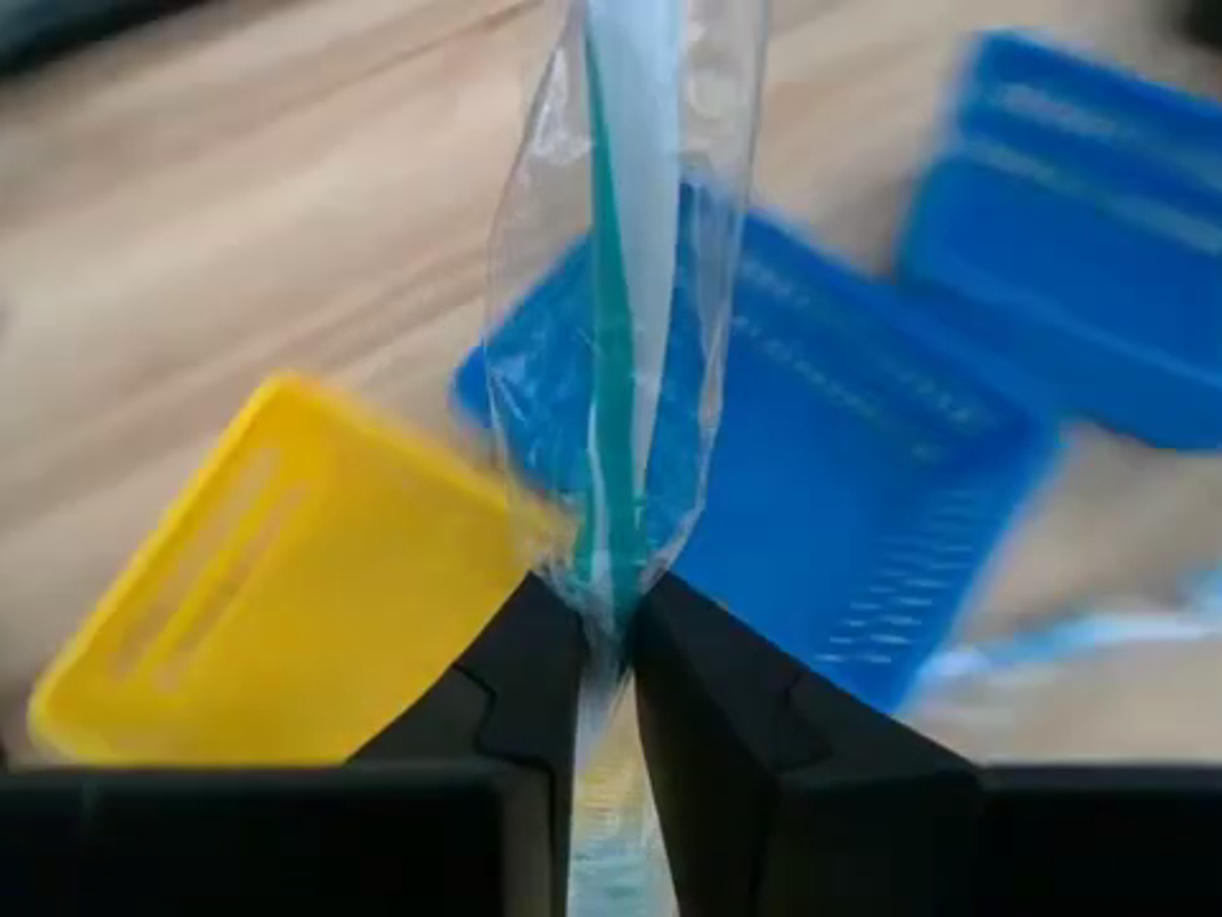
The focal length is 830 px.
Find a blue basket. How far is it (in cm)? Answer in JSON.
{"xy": [1121, 240], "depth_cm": 33.5}
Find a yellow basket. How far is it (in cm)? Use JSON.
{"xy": [329, 569], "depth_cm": 26.5}
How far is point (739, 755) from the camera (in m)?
0.064
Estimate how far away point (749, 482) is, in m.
0.288
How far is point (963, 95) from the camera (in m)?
0.304
